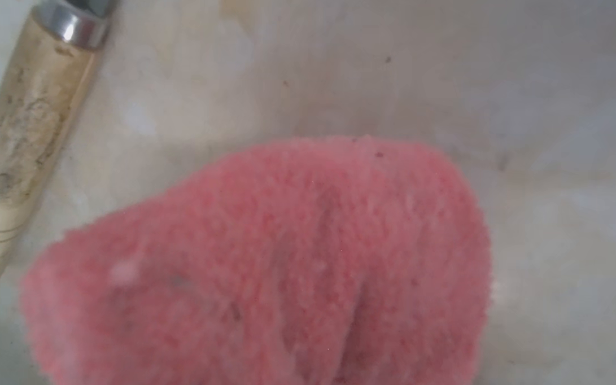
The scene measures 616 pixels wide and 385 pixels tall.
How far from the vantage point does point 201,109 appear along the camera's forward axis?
117 millimetres

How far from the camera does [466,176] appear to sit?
0.366 feet

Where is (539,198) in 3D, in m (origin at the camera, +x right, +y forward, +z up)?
(0.061, 0.110, -0.001)

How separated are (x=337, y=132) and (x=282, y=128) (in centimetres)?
1.7

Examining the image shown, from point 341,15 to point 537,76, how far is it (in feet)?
0.163

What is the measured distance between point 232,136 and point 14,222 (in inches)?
3.75

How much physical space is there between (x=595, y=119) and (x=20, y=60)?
156 mm

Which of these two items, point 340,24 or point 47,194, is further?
point 47,194

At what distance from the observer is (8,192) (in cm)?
12.5

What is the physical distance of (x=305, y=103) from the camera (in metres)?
0.111

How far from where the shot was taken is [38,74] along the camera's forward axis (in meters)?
0.103

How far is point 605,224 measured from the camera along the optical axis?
11.0 cm

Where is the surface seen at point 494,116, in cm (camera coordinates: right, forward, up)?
(4.7, 10.3, 1.9)

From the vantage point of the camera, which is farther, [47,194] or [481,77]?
[47,194]

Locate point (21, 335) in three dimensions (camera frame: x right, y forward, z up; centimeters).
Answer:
(-15.2, 18.8, -7.0)

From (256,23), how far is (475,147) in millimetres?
68

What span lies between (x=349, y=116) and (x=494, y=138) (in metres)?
0.038

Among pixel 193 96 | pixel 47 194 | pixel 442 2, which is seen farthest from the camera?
pixel 47 194

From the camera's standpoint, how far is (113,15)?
10.9 centimetres

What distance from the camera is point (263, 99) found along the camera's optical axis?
113 millimetres

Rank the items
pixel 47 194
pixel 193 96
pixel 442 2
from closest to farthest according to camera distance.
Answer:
pixel 442 2, pixel 193 96, pixel 47 194

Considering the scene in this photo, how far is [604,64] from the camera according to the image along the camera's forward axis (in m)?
0.094

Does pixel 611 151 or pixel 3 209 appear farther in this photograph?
pixel 3 209
